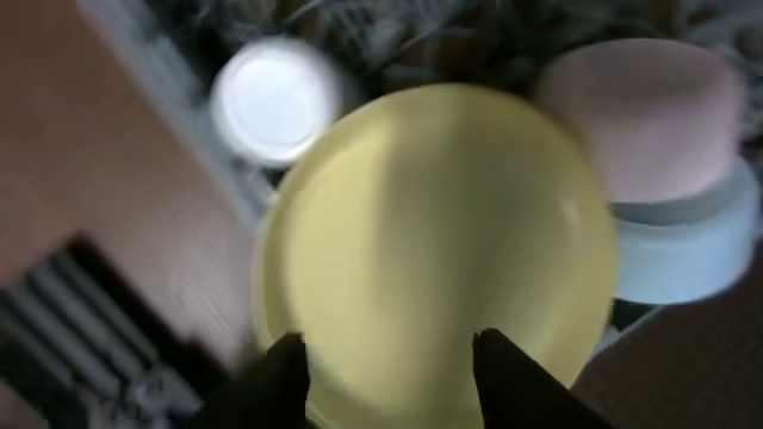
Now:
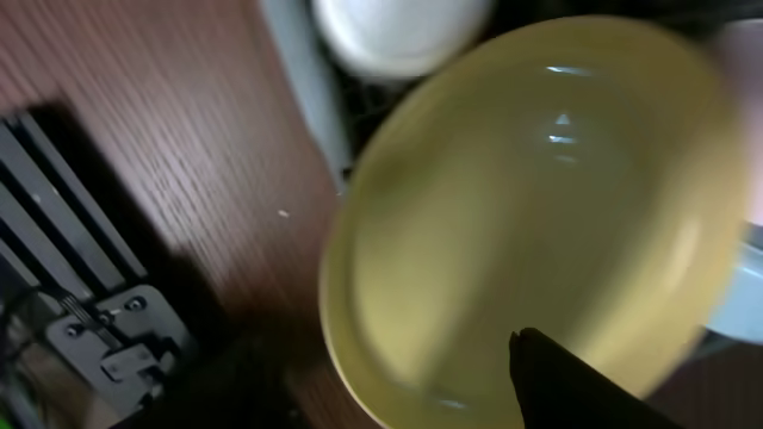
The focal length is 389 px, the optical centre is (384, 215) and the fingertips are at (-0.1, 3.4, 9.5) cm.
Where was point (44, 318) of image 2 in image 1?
[88, 410]
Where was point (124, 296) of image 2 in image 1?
[146, 381]
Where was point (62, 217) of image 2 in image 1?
[92, 324]
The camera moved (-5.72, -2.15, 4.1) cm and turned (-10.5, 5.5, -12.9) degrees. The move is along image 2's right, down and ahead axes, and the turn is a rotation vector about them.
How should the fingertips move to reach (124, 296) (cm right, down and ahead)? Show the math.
Match in image 1: (146, 381)
Lens distortion: small
Corrected for the turn = (146, 381) rotated by (10.5, -5.5, 12.9) degrees = (80, 250)
Shift in y = 250 - 296 = -46 px
Pixels from centre = 250 - 215 = 35 px
Depth = (focal length * move down - pixels from centre * move ahead) / shift = (389 * (-2.15) - 35 * 4.1) / (-46) = (-836.35 - 143.5) / (-46) = -979.85 / (-46) = 21.3 cm
Right of the camera ≈ -14.4 cm
Down from the camera ≈ 4.5 cm
Offset = (right, down, depth) - fingertips = (-14.4, 4.5, 21.3) - (-0.1, 3.4, 9.5) = (-14.3, 1.1, 11.8) cm
Between the fingers? no
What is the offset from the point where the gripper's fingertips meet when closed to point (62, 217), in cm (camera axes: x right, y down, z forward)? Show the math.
Match in image 1: (92, 324)
Lens distortion: small
Corrected for the turn = (92, 324) rotated by (10.5, -5.5, 12.9) degrees = (25, 181)
Shift in x = 25 - 62 = -37 px
Pixels from centre = 25 - 384 = -359 px
Depth = (focal length * move right - pixels from centre * move ahead) / shift = (389 * (-5.72) - (-359) * 4.1) / (-37) = (-2225.08 - (-1471.9)) / (-37) = -753.18 / (-37) = 20.4 cm
Right of the camera ≈ -17.1 cm
Down from the camera ≈ 0.1 cm
Offset = (right, down, depth) - fingertips = (-17.1, 0.1, 20.4) - (-0.1, 3.4, 9.5) = (-17.0, -3.3, 10.9) cm
Between the fingers? no
